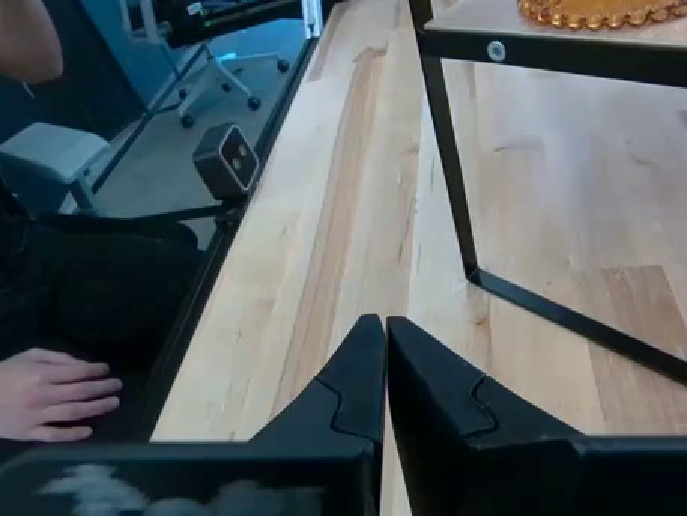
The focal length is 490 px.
In terms of distance to the camera, between the spot at pixel 50,423 and the spot at pixel 486,300 the larger belongs to the spot at pixel 50,423.
Of the spot at pixel 239,411 and the spot at pixel 20,112, the lower depth value goes to the spot at pixel 239,411.
In terms of distance to the camera, between the spot at pixel 529,250 and the spot at pixel 179,101 the larger belongs to the spot at pixel 179,101.
As the crow flies, the spot at pixel 50,423 to the spot at pixel 20,112 is 2125 mm.
In this image, the depth of the spot at pixel 148,166 is roughly 2435 mm.
